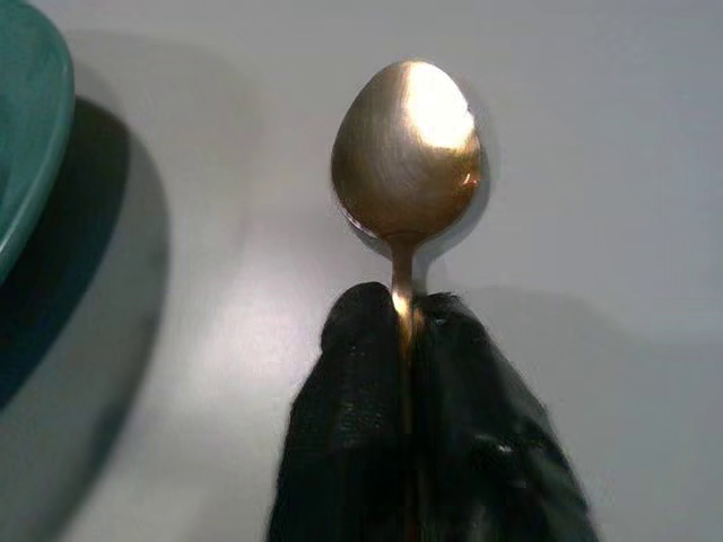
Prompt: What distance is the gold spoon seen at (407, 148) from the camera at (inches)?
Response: 4.4 in

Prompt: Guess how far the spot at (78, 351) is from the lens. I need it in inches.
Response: 4.5 in

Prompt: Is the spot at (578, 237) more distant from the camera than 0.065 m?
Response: Yes

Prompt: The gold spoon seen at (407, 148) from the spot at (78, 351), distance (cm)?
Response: 9.5 cm

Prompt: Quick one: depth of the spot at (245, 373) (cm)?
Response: 10.8 cm

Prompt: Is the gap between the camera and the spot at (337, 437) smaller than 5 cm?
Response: No

